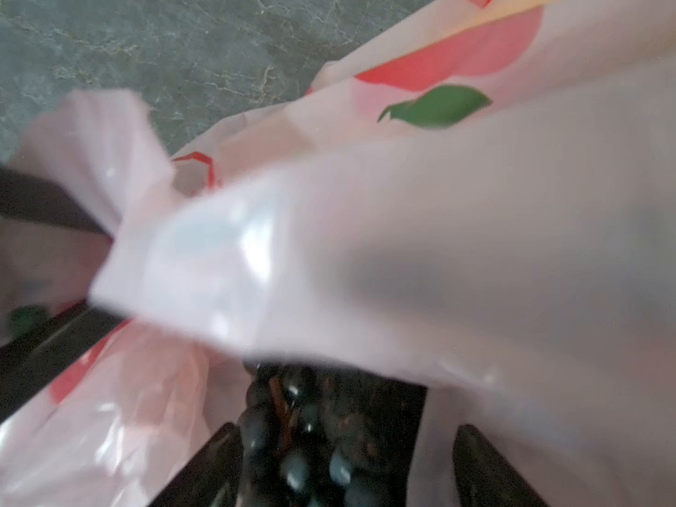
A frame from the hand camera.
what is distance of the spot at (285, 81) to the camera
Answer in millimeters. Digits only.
180
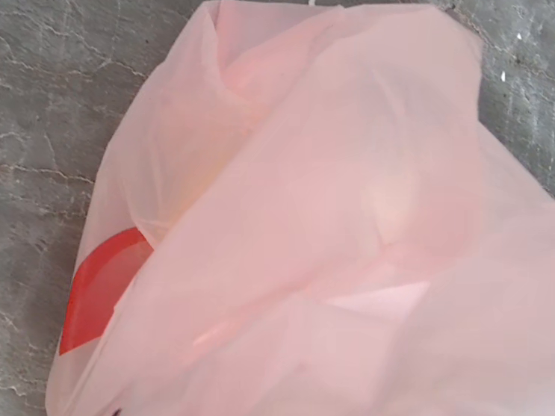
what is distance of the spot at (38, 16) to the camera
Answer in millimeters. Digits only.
159
